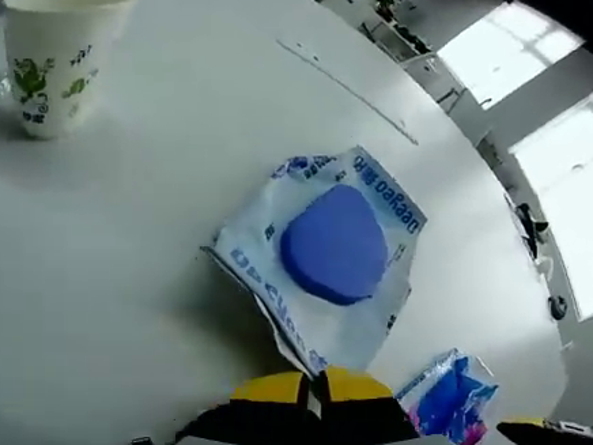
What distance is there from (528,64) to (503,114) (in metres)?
0.93

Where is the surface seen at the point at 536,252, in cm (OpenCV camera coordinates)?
(128.3, 13.3, 114.0)

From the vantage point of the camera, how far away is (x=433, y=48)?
11.855 ft

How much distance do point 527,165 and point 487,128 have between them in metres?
1.19

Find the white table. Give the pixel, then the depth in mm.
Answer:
(116, 260), 115 mm

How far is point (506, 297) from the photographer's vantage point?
1.437 feet

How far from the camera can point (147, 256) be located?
0.12 metres

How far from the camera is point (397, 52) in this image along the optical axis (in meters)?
2.81

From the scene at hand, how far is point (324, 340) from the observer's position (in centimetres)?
13.8

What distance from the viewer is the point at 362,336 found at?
0.15 meters

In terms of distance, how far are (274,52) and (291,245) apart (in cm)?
27.6

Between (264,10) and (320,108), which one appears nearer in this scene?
(320,108)

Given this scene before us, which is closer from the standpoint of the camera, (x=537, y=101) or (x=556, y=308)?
(x=556, y=308)

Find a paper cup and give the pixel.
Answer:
(61,49)

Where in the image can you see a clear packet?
(453, 396)

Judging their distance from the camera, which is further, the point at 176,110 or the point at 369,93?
the point at 369,93

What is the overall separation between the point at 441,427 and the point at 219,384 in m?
0.17

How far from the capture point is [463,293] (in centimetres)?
30.8

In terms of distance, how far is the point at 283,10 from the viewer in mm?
449

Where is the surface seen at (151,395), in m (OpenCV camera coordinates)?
(-0.064, 0.071, 0.095)
